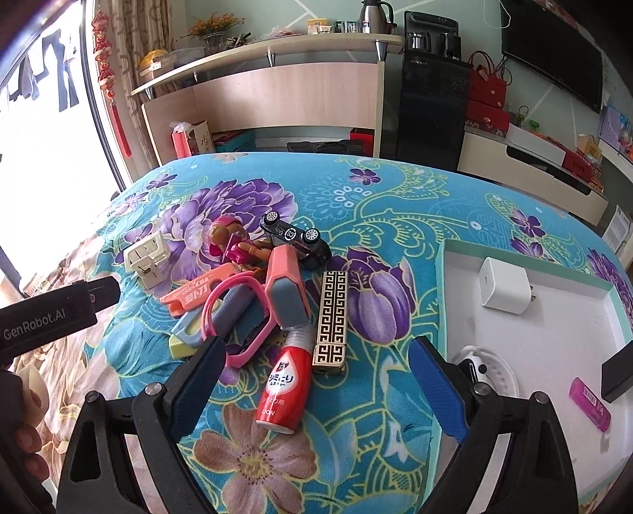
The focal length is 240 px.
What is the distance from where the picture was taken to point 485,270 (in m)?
0.17

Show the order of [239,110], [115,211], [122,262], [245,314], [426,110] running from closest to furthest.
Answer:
[245,314]
[122,262]
[115,211]
[426,110]
[239,110]

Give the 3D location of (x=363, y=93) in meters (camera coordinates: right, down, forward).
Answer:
(0.256, -0.944, 1.010)

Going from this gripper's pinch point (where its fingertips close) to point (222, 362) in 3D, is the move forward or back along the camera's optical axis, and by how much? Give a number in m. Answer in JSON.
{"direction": "back", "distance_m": 0.027}

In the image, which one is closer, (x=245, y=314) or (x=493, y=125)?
(x=245, y=314)

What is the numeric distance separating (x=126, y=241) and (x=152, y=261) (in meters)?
0.11

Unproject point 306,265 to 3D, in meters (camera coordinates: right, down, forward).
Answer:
(-0.007, -0.006, 0.200)

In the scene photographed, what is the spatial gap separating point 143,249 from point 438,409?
0.886ft

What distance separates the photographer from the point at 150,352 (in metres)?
0.15

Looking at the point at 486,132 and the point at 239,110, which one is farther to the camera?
the point at 239,110

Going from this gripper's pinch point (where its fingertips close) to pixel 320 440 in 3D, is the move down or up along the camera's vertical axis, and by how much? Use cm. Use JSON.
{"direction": "down", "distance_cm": 6.2}

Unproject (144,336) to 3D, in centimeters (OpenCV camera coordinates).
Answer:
(-14.4, 5.4, 16.3)

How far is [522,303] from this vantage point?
14.4cm

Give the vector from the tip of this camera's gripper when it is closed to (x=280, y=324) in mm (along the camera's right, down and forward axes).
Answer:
(-21, -6, 9)

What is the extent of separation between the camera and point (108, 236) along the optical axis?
25.5 centimetres

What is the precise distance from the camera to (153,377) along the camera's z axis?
0.14 m

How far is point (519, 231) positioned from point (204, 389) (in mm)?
354

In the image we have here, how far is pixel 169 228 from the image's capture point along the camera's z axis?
0.26 meters

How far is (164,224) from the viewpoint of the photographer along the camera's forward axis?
0.27m

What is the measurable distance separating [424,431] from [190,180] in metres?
0.45

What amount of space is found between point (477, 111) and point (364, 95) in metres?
0.64

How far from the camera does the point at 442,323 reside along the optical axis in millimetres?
138

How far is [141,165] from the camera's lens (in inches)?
43.07

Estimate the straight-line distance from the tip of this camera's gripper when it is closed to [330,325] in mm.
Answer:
30

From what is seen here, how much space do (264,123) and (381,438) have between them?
1587 millimetres

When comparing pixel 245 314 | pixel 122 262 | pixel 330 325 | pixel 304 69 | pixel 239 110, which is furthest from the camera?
pixel 239 110

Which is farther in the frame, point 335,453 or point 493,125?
point 493,125
